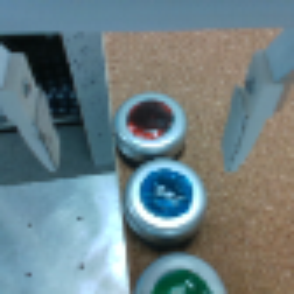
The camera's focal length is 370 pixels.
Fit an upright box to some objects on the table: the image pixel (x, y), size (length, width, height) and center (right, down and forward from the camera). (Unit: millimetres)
blue glitter jar: [166, 201], [66, 66, 43], [15, 51, 311] mm

